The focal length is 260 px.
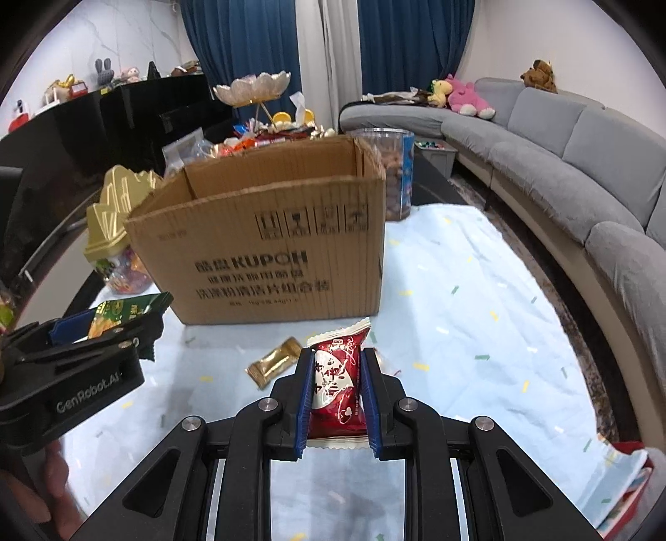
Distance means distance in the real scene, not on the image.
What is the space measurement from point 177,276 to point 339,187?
17.2 cm

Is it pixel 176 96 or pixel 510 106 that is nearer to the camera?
pixel 510 106

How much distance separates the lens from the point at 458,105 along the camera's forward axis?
1606mm

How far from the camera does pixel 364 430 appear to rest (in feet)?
0.307

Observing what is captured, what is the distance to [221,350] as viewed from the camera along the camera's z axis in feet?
0.810

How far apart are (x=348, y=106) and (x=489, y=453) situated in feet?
7.661

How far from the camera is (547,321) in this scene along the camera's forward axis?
0.751 ft

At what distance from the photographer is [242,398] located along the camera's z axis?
208mm

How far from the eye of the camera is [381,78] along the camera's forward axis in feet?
6.104

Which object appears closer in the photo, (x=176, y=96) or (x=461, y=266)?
(x=461, y=266)

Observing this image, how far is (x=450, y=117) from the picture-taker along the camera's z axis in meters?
1.407

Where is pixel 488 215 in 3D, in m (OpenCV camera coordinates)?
(0.806, -0.379, 1.159)

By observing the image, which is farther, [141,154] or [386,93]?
[386,93]

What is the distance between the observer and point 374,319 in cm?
26.4

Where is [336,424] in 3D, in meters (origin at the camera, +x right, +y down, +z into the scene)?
(0.000, 0.056, 0.093)

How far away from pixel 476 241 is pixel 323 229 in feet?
0.888

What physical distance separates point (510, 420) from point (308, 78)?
105.25 inches
